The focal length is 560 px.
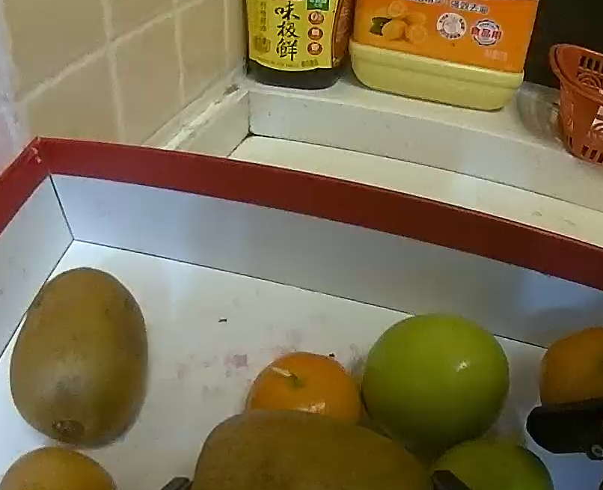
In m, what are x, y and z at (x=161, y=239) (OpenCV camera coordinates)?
(-0.066, -0.004, 0.259)

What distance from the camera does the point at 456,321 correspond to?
7.50 inches

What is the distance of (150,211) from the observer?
9.72 inches

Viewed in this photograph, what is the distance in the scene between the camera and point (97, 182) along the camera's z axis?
0.795ft

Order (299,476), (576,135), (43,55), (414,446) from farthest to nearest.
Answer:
1. (576,135)
2. (43,55)
3. (414,446)
4. (299,476)

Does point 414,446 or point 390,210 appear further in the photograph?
point 390,210

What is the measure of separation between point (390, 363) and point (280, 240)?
0.260 feet

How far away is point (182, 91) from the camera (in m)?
0.38

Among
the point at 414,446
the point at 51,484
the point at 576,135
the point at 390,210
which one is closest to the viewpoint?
the point at 51,484

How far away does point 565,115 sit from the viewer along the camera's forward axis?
1.341 feet

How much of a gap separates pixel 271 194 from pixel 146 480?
122mm

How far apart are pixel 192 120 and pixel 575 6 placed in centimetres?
34.1

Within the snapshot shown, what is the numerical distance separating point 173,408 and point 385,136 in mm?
307

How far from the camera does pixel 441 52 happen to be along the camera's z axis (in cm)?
41.6

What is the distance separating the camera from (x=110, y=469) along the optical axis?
19.3cm

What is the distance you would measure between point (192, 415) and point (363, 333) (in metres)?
0.08

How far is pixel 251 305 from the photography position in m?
0.25

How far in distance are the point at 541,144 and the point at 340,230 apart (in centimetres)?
27.0

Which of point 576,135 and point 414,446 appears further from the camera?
point 576,135

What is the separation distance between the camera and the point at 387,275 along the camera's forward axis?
0.775ft

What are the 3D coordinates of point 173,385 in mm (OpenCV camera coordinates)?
(-53, 57, 220)

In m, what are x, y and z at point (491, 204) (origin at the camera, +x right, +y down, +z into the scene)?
(0.146, -0.035, 0.417)

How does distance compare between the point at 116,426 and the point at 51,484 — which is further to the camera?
the point at 116,426
